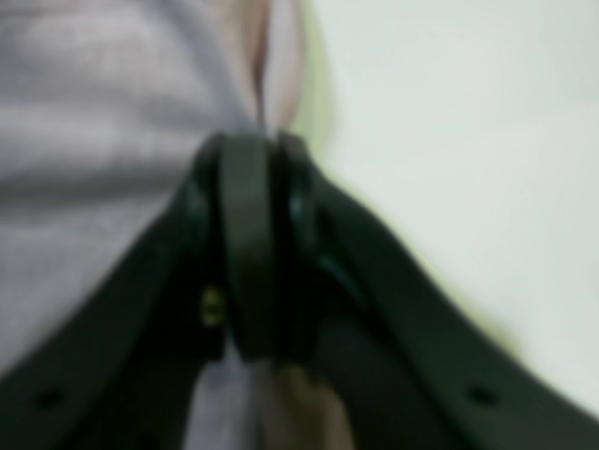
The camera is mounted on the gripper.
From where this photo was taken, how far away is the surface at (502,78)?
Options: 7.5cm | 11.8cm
11.8cm
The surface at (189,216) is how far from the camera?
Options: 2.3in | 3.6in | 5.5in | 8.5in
3.6in
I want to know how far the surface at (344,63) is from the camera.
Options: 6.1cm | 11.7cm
11.7cm
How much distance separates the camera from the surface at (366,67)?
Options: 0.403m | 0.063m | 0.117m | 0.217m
0.117m
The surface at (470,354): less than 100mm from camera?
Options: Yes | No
Yes
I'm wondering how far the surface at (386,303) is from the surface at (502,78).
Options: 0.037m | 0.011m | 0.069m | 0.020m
0.069m
